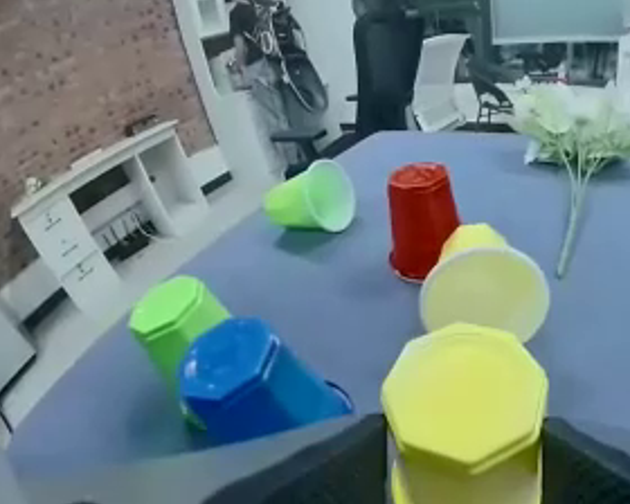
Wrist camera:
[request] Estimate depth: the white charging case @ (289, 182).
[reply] I can't see the white charging case here.
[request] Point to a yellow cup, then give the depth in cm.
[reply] (464, 435), 9 centimetres
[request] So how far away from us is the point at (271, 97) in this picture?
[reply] Its depth is about 273 centimetres.
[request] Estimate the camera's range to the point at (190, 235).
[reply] Roughly 268 centimetres.
